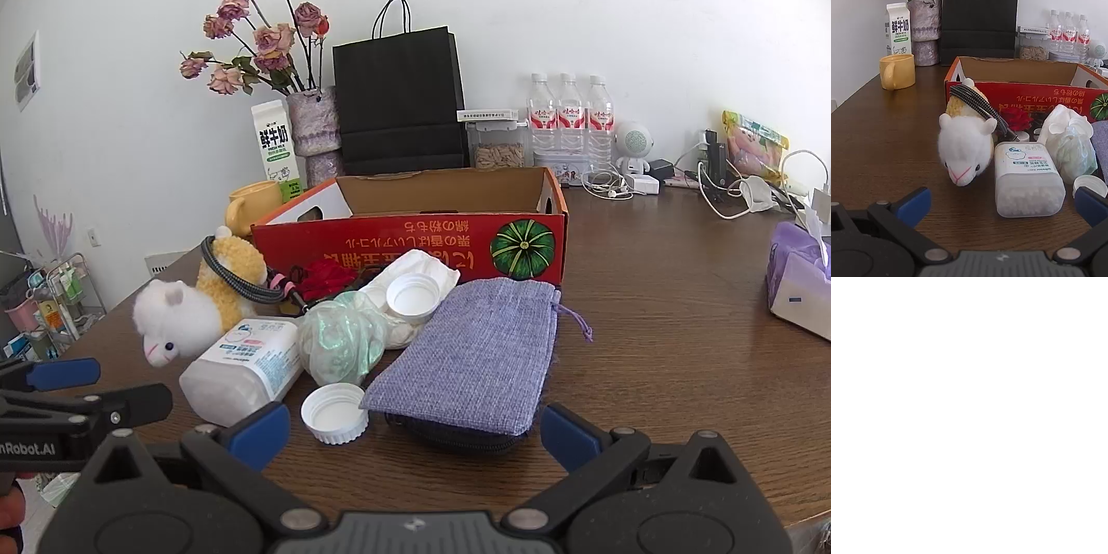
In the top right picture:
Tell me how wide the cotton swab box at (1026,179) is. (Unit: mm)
about 64 mm
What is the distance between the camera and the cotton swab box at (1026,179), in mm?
about 205 mm
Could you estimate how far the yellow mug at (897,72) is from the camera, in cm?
about 50.0 cm
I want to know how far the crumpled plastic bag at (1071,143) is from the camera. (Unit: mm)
about 247 mm
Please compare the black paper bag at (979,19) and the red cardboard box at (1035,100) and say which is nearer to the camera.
the red cardboard box
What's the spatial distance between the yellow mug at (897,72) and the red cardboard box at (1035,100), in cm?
about 35.1 cm
